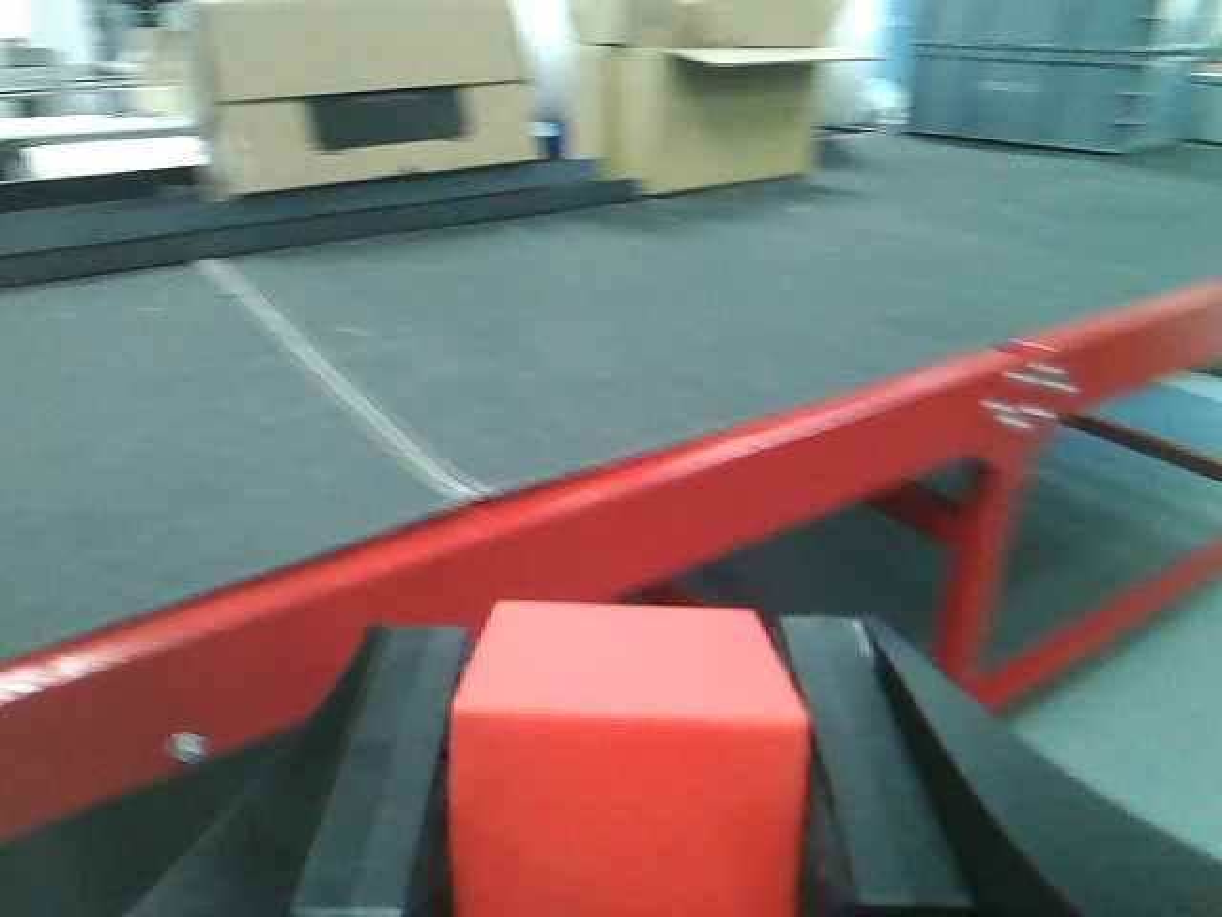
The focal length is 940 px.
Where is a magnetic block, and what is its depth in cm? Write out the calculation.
Location: (631, 746)
Opposite edges: (451, 759), (808, 759)
Size in the image = 808 − 451 = 357 px
True size ≈ 3.4 cm
Distance = focal length × true size ÷ size in the image = 940 × 3.4 ÷ 357 = 9.0 cm
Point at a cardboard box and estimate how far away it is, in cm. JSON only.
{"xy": [316, 90], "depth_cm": 128.0}
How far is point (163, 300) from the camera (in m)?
1.15
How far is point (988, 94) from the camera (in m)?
2.10
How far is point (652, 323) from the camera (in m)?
1.04
